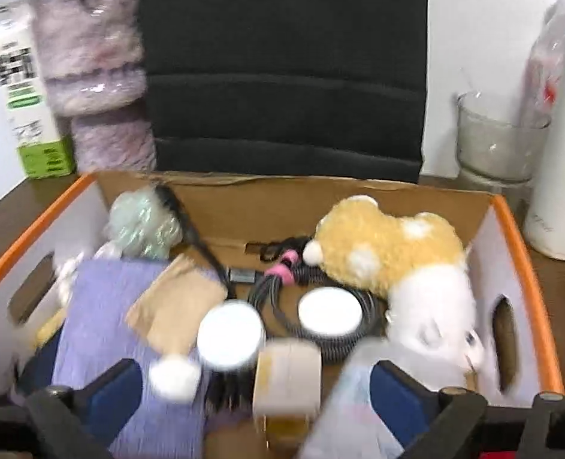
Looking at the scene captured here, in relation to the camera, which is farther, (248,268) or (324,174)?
(324,174)

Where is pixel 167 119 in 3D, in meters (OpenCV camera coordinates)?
(-0.107, -0.105, 0.405)

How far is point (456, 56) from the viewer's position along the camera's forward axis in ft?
1.29

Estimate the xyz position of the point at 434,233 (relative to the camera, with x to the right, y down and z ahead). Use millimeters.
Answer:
(98, 2, 276)

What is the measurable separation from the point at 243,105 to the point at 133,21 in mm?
148

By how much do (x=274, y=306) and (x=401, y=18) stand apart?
0.23 meters

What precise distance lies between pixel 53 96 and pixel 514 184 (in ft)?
1.47

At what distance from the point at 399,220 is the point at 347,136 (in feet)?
0.35

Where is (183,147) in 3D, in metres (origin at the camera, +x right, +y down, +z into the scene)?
(-0.093, -0.079, 0.416)

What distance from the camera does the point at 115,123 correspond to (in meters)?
0.44

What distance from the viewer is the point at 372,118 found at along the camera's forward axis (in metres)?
0.35

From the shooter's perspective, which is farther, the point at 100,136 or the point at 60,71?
the point at 100,136

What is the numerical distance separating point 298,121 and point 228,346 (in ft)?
0.67

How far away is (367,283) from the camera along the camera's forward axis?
281 millimetres

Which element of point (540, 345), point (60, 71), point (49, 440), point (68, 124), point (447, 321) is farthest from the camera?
point (68, 124)

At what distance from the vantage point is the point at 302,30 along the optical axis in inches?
12.81

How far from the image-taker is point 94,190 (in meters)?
0.35

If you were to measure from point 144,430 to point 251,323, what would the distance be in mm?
87

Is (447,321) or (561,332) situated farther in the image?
(561,332)

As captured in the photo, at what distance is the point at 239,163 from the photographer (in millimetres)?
409

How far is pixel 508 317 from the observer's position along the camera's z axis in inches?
9.18

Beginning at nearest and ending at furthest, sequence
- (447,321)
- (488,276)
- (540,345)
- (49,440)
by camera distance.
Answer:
(49,440) → (540,345) → (447,321) → (488,276)

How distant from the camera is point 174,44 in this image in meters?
0.36
